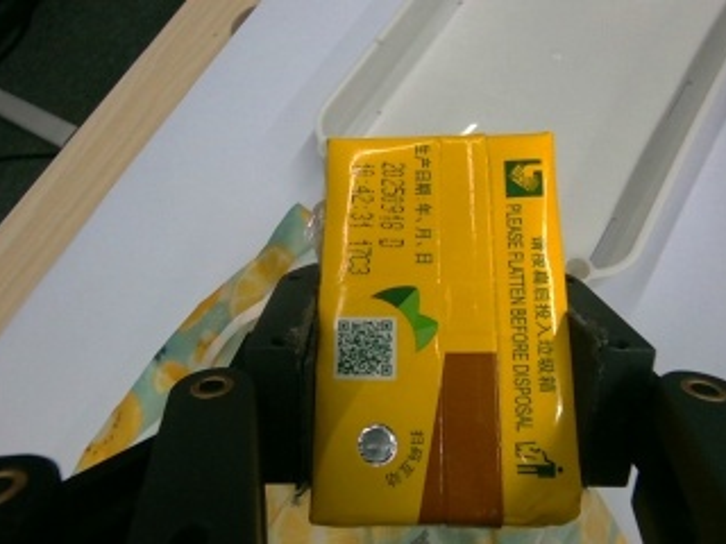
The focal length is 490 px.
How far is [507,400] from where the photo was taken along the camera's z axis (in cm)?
7.9

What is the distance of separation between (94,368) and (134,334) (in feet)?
0.11

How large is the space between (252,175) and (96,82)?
1216 mm

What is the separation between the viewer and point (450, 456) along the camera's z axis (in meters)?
0.08

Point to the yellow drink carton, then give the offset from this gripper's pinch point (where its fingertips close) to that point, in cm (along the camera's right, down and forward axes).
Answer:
(448, 329), offset (-0.1, 0.3, -2.9)

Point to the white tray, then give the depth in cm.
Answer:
(627, 100), 32.0 cm

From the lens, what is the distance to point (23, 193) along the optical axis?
4.033 feet

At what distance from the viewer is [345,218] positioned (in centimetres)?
8.9

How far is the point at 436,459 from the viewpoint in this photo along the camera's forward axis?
0.08 metres

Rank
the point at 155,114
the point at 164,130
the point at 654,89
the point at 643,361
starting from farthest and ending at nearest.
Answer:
the point at 155,114 → the point at 164,130 → the point at 654,89 → the point at 643,361

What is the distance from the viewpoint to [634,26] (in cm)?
34.1

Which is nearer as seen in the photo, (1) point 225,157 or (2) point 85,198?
(1) point 225,157

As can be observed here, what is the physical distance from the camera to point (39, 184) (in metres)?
0.41

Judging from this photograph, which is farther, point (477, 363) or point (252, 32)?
point (252, 32)

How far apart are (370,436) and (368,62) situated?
29.8 cm

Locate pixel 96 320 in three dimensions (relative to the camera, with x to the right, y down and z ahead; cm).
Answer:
(-17.8, 3.3, 33.3)

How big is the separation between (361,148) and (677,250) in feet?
0.87

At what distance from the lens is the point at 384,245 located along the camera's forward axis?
0.09 metres

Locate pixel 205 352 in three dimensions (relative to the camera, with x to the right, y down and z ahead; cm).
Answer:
(-8.3, 4.2, 26.1)
